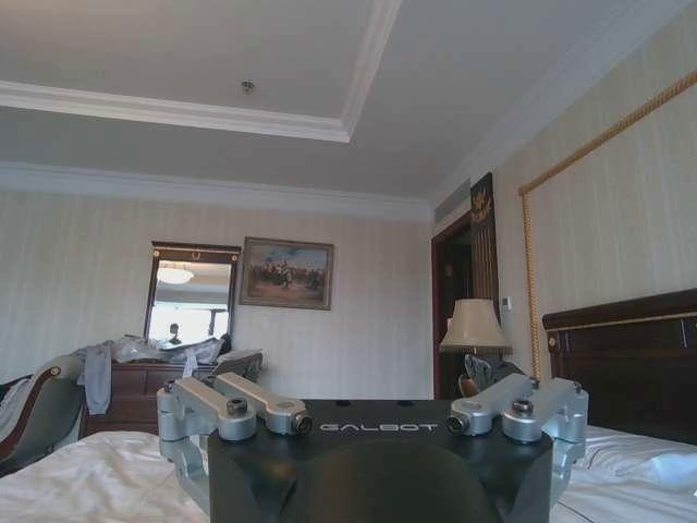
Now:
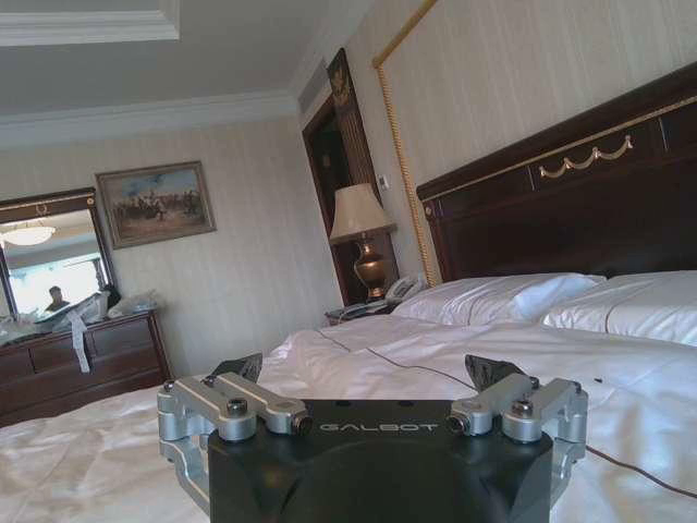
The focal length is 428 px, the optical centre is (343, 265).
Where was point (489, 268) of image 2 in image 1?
[616, 421]
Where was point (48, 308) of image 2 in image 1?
[170, 341]
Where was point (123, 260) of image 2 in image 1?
[243, 316]
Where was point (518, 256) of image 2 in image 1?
[656, 417]
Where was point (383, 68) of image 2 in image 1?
[529, 196]
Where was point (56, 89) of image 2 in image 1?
[240, 165]
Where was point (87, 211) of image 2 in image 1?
[229, 266]
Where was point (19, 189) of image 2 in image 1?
[185, 235]
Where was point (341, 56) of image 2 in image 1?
[487, 179]
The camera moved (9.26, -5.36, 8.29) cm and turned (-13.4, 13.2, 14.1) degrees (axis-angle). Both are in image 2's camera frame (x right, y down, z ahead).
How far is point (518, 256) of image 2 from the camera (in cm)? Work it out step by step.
Same point in image 1: (656, 417)
Lens distortion: small
With the camera's turn undone = (656, 417) rotated by (13.4, -13.2, -14.1) degrees = (529, 244)
Parallax in y = 244 - 256 = -12 px
Pixels from centre = 244 - 265 = -21 px
Depth = (focal length · move down - pixels from centre · move ahead) / parallax = (428 · (-5.36) - (-21) · 8.29) / (-12) = (-2294.08 - (-174.09)) / (-12) = -2119.99 / (-12) = 176.7 cm
